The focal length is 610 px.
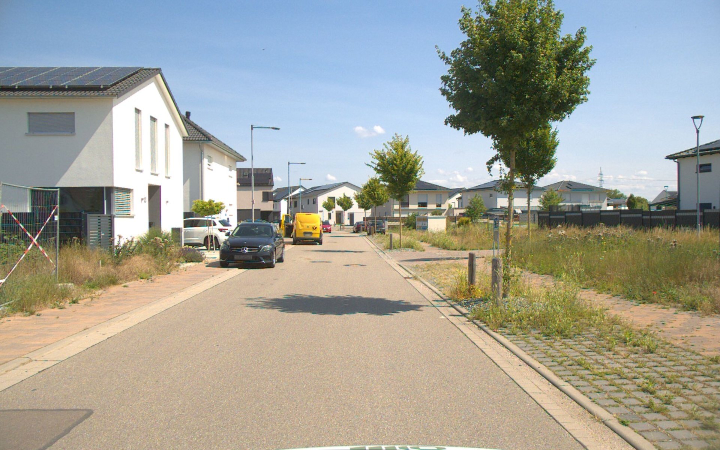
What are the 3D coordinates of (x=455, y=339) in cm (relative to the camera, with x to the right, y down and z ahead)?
(119, 149, 804)

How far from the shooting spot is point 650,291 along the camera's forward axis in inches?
431

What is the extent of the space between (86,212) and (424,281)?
12724mm

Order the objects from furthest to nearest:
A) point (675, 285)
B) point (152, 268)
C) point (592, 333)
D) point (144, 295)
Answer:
point (152, 268)
point (144, 295)
point (675, 285)
point (592, 333)

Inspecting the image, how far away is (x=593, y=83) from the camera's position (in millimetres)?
10694

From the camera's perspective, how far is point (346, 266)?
20.9 meters

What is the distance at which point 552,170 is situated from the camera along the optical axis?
24198 mm

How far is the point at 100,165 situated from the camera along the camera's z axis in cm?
2113

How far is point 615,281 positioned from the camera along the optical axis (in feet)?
41.0

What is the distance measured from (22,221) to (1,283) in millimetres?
1131

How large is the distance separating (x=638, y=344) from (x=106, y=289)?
10593mm

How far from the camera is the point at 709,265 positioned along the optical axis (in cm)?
1095

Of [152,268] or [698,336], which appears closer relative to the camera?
[698,336]

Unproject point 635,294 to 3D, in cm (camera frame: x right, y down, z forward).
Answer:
(497, 129, 1118)

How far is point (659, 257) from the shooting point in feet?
39.9

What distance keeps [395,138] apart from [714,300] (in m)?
23.2

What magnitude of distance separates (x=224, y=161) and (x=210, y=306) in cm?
3194

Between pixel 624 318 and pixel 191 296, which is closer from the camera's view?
pixel 624 318

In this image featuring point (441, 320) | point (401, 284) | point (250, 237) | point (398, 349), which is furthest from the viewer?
point (250, 237)

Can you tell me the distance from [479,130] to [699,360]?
549 centimetres

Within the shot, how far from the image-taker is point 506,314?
374 inches

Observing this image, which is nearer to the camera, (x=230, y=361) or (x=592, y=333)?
(x=230, y=361)

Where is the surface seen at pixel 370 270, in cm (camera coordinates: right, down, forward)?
(15, 151, 1966)
